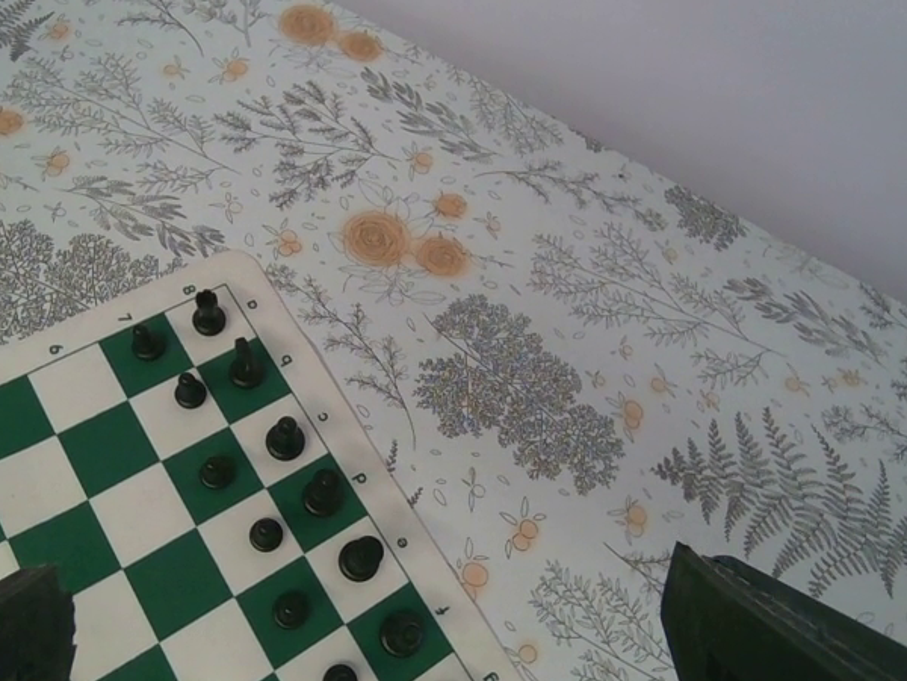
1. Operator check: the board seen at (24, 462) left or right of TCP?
left
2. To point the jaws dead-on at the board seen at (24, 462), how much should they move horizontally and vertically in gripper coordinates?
left: 17.1 centimeters, down: 10.0 centimeters
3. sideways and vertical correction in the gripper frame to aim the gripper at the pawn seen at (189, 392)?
left: 9.7 centimeters, down: 7.8 centimeters
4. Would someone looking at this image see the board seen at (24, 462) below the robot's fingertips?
no
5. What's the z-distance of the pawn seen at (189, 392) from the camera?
32.3 centimeters
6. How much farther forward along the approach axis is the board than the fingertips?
18.3 centimeters
